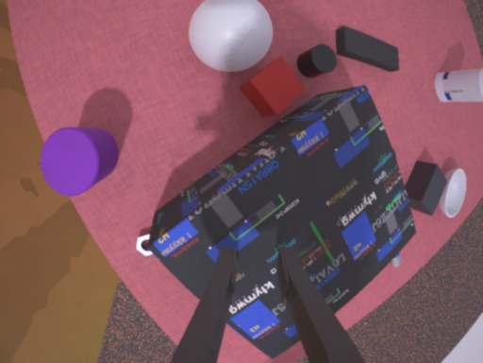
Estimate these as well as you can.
Question: Hey, is the ball seen at (230, 33) within 0.1m of your fingertips right now? (Y/N)
Answer: N.

Question: If I wanted my jaws lined up with the block seen at (366, 49), how far would I slide sideways? [meters] Digits only. Count right as positive.
Answer: +0.128

Question: Sighting down the gripper, is the box seen at (295, 200) within 0.02m of that line? (Y/N)
Answer: N.

Question: how far forward along the gripper's pointing direction is the spot at pixel (244, 198) relative to the finger tips
[meters] Digits only.
Answer: 0.016

